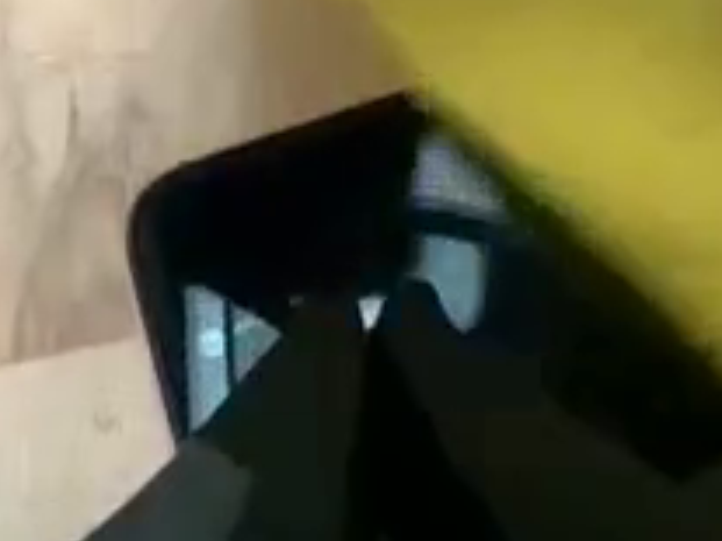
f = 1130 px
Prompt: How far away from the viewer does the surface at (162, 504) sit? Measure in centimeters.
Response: approximately 6.7 centimetres

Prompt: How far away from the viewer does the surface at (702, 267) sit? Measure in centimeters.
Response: approximately 13.1 centimetres

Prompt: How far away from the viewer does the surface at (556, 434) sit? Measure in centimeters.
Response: approximately 7.9 centimetres

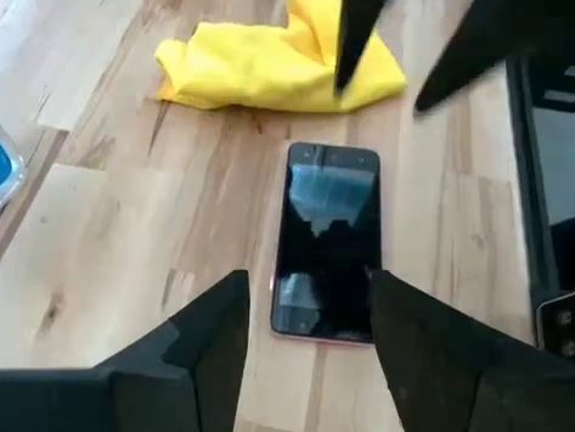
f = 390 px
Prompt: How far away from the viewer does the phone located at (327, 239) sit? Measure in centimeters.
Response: approximately 27.8 centimetres

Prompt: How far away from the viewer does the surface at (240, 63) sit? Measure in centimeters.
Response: approximately 33.7 centimetres

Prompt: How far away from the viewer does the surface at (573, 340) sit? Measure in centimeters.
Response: approximately 22.2 centimetres

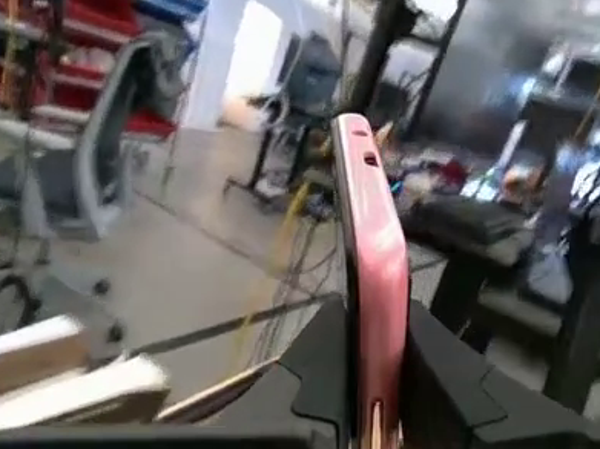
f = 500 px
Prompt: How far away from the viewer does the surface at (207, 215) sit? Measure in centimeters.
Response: approximately 372.2 centimetres

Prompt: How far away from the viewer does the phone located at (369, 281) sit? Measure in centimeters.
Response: approximately 8.0 centimetres

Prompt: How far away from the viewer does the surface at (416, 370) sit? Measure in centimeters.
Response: approximately 8.1 centimetres

